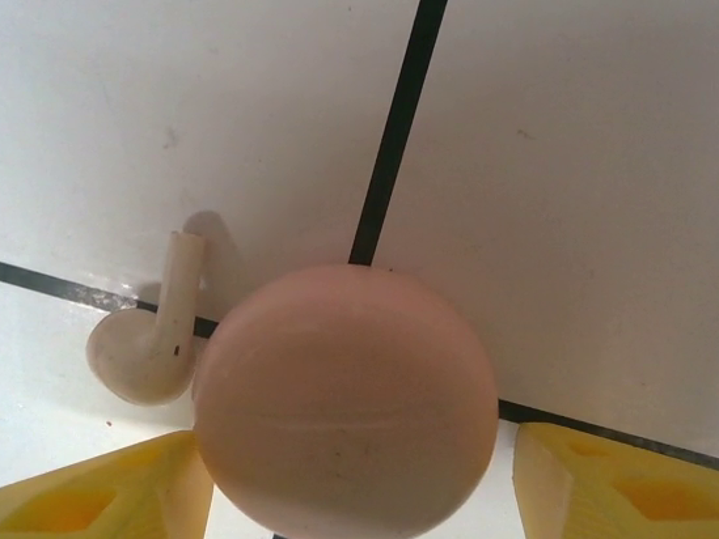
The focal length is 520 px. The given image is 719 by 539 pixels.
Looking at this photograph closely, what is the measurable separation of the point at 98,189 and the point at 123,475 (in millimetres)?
47

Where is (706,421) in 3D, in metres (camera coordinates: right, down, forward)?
(0.063, 0.028, 0.095)

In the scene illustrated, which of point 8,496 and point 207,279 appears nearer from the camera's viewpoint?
point 8,496

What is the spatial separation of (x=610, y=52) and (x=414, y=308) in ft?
0.155

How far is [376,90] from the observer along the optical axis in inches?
3.13

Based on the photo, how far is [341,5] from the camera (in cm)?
7.6

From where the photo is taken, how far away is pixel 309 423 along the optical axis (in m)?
0.074

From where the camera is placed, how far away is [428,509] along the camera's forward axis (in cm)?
7.6

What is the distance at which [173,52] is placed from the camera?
3.14 inches

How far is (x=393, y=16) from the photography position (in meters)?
0.076

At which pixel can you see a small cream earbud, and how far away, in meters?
[147,351], 0.086 meters

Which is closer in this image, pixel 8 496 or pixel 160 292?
pixel 8 496

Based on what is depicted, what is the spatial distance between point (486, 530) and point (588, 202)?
69 millimetres

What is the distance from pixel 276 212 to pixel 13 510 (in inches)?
2.16

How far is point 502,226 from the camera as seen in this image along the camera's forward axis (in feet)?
0.280

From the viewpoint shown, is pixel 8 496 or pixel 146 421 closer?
pixel 8 496

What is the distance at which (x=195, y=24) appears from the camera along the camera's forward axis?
7.8 cm

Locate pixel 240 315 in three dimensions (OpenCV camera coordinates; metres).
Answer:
(-0.018, 0.007, 0.078)
